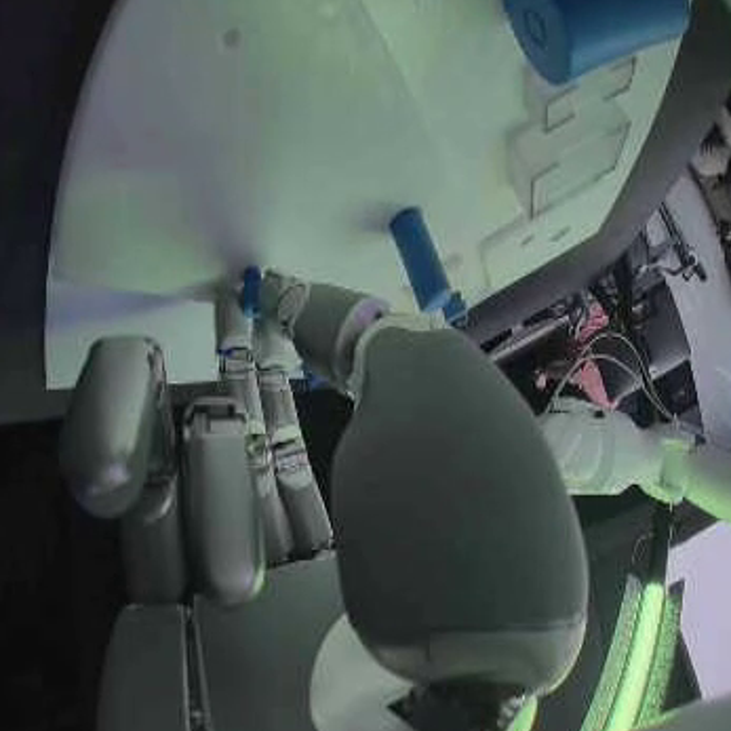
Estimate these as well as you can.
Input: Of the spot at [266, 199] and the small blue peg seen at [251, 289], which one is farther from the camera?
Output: small blue peg seen at [251, 289]
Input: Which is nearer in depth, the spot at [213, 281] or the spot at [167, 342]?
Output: spot at [213, 281]
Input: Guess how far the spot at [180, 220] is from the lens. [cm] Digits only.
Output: 7.8
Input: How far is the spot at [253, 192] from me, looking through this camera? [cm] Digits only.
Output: 8.7
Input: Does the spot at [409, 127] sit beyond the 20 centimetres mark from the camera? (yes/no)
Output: no
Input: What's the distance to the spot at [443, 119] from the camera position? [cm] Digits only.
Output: 9.5
